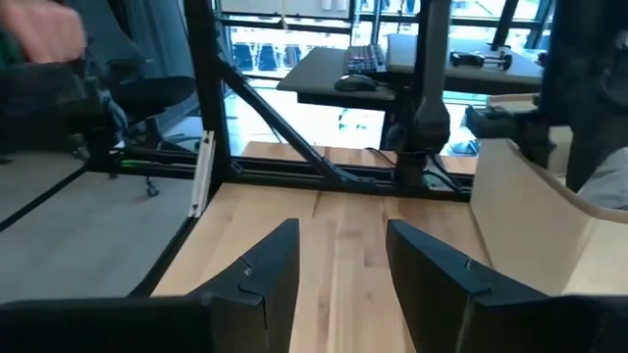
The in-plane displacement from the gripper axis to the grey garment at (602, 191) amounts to 26 cm to the right and 6 cm down.
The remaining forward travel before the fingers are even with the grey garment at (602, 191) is 18 cm.
